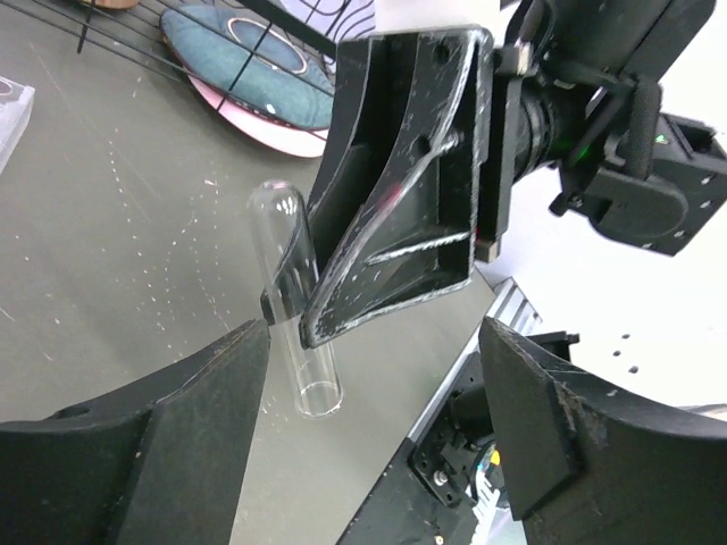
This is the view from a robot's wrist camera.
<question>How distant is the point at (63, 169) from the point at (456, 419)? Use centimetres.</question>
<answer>The real-world distance between the point at (456, 419) and the point at (63, 169) is approximately 42 centimetres.</answer>
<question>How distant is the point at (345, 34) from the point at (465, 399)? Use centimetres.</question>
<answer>The real-world distance between the point at (465, 399) and the point at (345, 34) is approximately 54 centimetres.</answer>
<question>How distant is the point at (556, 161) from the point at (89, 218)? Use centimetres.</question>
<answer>The real-world distance between the point at (89, 218) and the point at (556, 161) is approximately 33 centimetres.</answer>
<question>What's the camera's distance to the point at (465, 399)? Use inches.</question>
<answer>The distance from the camera to the point at (465, 399) is 19 inches.</answer>
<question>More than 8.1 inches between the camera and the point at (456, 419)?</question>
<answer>yes</answer>
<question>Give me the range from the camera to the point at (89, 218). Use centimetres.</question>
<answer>In this image, the depth of the point at (89, 218) is roughly 33 centimetres.</answer>
